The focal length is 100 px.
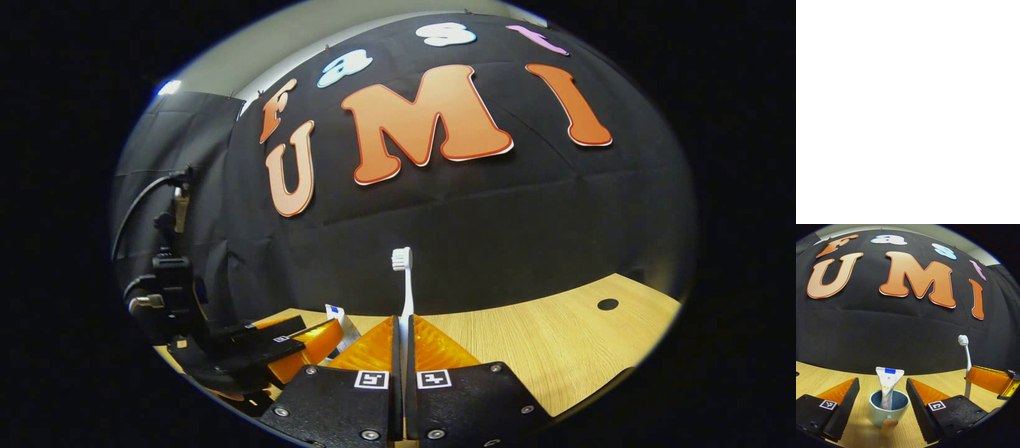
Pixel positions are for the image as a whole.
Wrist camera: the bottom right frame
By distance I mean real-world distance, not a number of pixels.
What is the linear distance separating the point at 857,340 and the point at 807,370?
0.341 metres

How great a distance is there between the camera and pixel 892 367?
451mm

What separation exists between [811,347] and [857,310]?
0.331 meters

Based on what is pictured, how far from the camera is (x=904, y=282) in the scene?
1.261 feet

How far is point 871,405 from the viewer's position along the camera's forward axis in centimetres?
13.3

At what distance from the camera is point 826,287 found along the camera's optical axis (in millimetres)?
294

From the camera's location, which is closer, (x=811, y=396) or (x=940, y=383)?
(x=811, y=396)

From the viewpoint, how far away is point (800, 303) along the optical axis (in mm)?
261

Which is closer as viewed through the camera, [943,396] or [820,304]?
[943,396]

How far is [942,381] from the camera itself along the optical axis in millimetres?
448

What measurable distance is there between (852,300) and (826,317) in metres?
0.152

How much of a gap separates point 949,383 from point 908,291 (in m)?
0.536

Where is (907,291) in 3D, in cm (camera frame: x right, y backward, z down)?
(0.7, -39.7, -21.6)

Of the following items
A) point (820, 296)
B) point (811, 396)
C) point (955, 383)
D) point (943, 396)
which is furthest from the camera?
point (955, 383)

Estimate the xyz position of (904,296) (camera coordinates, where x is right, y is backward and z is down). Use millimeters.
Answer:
(-7, -401, -192)

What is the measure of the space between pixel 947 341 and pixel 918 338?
0.558 ft

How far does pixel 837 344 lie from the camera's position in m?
0.364

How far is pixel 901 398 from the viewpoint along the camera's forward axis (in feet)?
0.614

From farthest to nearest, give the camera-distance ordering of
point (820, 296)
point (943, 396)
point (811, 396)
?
point (820, 296)
point (943, 396)
point (811, 396)

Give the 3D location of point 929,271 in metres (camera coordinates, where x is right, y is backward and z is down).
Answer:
(0.137, -0.405, -0.373)

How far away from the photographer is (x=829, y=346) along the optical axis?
35.3 centimetres

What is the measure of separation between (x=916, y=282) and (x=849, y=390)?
0.484m

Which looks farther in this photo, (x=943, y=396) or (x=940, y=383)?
(x=940, y=383)
